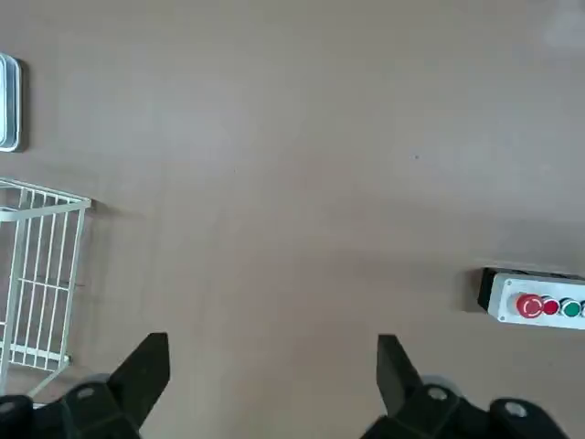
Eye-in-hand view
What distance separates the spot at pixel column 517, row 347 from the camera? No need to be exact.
634 millimeters
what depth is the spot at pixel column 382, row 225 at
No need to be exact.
601 millimeters
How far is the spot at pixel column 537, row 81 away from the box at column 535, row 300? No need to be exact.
345 millimeters
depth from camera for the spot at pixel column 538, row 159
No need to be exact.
581 millimeters
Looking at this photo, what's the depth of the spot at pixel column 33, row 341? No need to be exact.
636 millimeters
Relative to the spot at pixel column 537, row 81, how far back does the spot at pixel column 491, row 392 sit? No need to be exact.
86 millimeters
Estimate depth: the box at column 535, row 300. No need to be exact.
532 millimeters
